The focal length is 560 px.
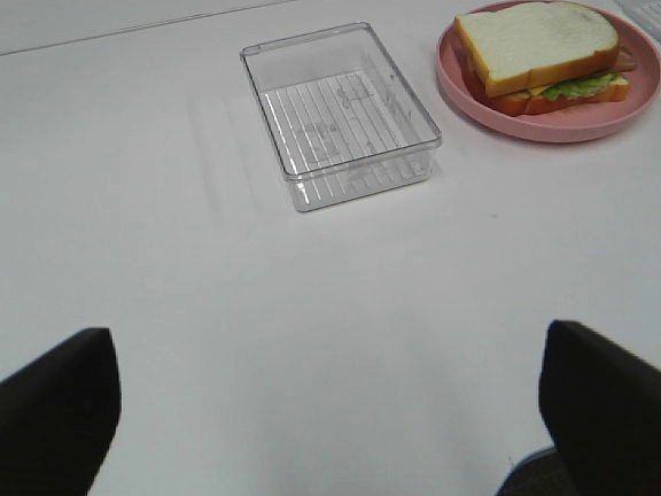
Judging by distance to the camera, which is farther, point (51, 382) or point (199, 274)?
point (199, 274)

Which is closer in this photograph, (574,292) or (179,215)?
(574,292)

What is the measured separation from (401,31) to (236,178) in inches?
10.95

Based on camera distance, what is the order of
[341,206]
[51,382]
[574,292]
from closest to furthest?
[51,382], [574,292], [341,206]

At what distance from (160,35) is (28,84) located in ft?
0.498

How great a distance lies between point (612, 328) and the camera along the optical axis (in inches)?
15.65

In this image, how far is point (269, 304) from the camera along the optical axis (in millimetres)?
420

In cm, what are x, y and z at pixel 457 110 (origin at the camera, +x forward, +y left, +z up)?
(54.6, -12.3, 13.4)

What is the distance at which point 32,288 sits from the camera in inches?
17.21

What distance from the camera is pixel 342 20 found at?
651 mm

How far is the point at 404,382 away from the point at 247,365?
0.106 meters

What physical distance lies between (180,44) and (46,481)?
0.616 metres

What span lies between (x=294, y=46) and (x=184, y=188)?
0.182 m

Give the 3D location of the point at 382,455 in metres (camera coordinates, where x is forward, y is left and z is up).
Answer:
(0.352, -0.031, -0.125)

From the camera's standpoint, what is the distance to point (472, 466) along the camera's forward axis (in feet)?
1.136

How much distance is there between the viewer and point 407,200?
0.478m

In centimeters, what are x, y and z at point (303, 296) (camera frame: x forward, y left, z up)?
(42.3, 2.0, -3.6)

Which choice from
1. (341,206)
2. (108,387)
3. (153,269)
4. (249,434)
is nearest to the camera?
(108,387)

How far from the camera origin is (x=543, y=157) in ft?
1.646

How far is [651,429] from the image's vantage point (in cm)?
8.7

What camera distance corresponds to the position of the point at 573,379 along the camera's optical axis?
0.109 m

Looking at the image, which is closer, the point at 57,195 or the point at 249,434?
the point at 249,434
